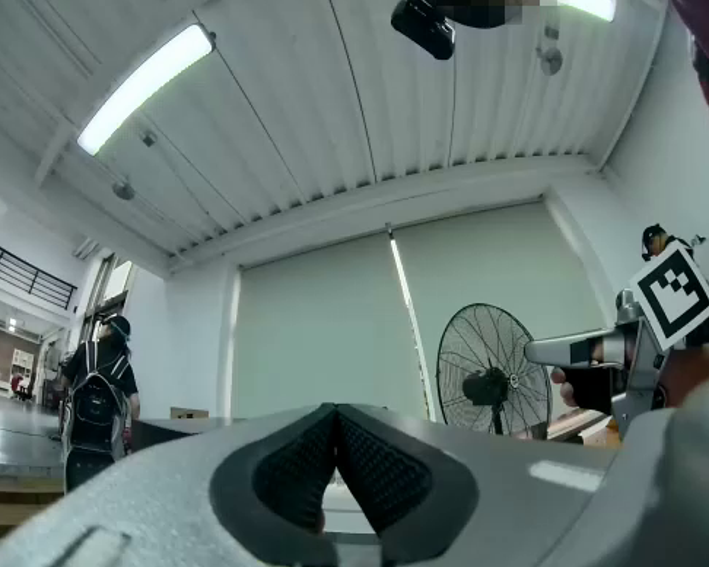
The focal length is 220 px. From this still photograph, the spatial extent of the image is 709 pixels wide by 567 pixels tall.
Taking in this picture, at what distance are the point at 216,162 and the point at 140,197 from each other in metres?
0.988

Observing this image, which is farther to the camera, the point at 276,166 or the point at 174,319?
the point at 174,319

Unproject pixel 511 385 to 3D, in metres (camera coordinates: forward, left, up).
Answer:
(0.867, -0.745, -0.461)

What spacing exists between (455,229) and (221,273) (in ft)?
8.440

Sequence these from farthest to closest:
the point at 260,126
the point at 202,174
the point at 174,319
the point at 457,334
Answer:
the point at 174,319 → the point at 202,174 → the point at 260,126 → the point at 457,334

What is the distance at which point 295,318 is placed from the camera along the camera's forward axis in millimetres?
2029

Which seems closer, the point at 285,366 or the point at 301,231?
the point at 285,366

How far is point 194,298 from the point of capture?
7.132 ft

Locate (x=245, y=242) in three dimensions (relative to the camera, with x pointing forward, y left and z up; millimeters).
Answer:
(2257, 1199, 471)

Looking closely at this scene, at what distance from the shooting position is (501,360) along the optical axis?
0.926 m

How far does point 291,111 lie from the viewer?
136.7 centimetres

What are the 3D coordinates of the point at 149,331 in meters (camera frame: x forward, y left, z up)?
(2.116, 2.653, -0.597)

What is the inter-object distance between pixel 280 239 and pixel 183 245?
4.705 ft

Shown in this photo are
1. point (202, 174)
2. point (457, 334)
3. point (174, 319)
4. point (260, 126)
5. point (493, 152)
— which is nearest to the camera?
point (457, 334)

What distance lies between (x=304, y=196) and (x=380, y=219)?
0.804 metres

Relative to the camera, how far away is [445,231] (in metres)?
2.133

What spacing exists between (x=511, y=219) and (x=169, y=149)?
3.244 meters

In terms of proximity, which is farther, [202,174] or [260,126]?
[202,174]

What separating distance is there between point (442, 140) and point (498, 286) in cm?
137.2

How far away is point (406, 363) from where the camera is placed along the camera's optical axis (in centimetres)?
167.7

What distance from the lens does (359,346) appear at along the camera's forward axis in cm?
180.8

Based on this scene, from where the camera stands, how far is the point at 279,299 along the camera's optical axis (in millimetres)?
2161

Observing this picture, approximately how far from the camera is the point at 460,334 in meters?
1.013
